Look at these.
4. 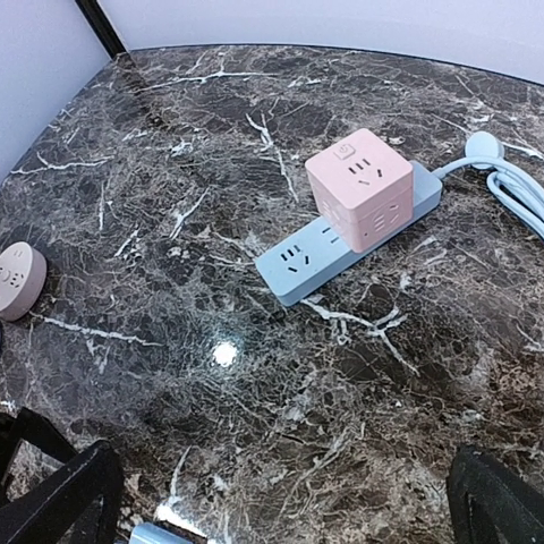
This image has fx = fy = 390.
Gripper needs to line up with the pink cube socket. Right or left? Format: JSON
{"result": "right"}

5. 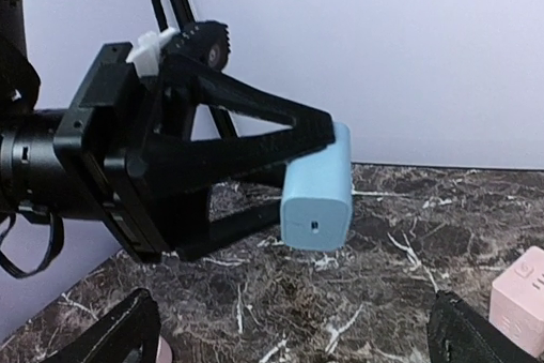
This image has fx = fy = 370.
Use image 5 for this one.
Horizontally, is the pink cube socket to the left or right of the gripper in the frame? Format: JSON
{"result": "right"}

